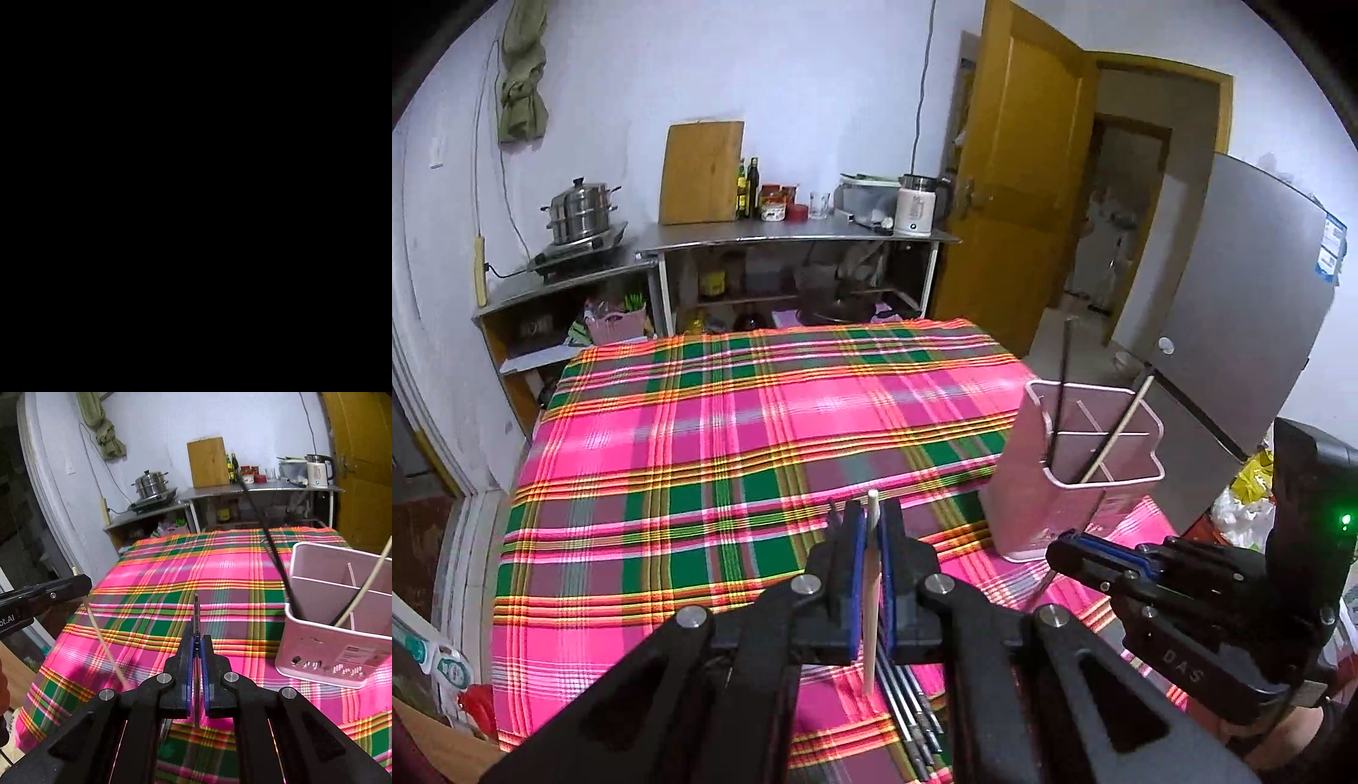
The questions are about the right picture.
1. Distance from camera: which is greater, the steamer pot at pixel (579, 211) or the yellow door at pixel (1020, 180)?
The yellow door.
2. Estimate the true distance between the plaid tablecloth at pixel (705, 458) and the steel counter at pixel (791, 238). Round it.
95 centimeters.
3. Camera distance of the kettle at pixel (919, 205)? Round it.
118 centimeters.
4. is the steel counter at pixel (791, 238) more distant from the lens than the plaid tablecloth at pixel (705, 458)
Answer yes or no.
Yes.
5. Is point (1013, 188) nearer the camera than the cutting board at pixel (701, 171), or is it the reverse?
The cutting board at pixel (701, 171).
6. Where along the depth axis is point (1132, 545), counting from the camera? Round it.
33 centimeters.
